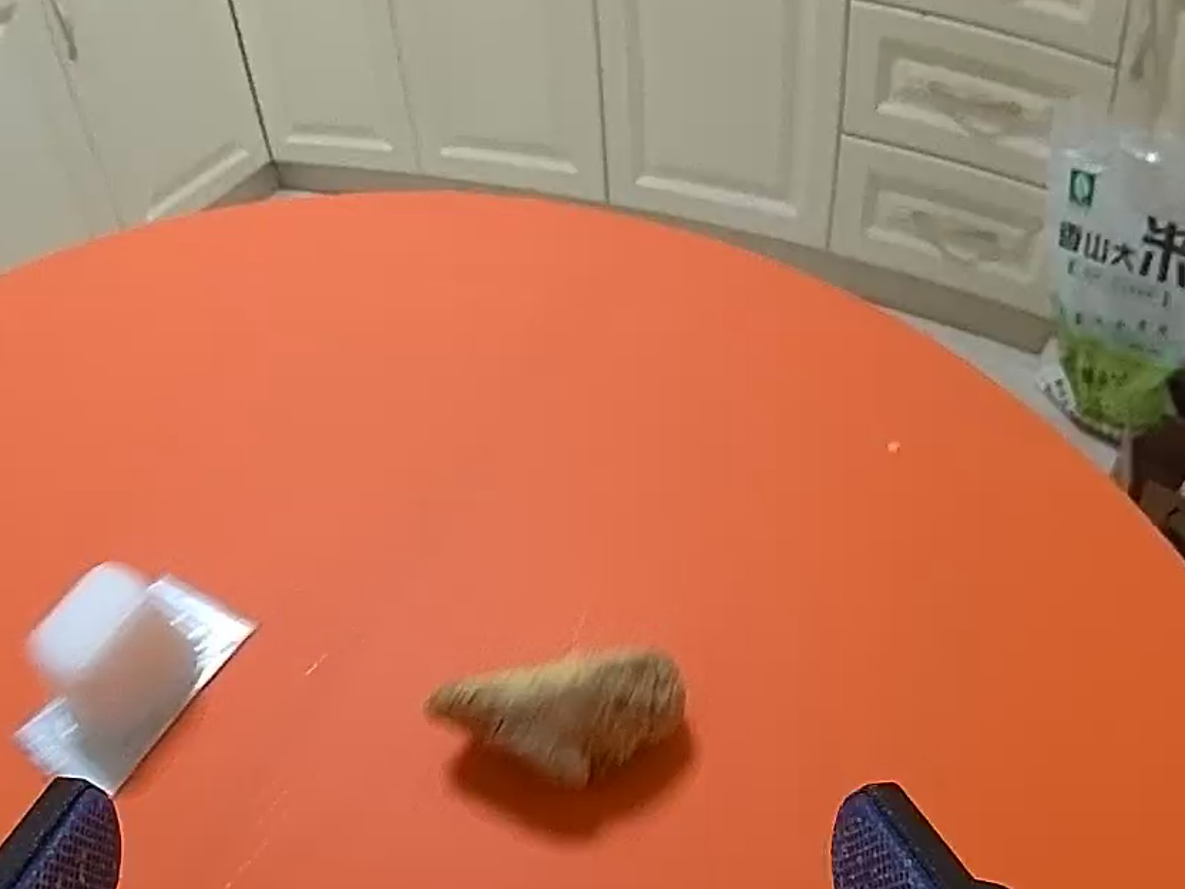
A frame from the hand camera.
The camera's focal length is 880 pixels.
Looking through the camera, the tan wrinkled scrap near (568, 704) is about 13.8 cm away.
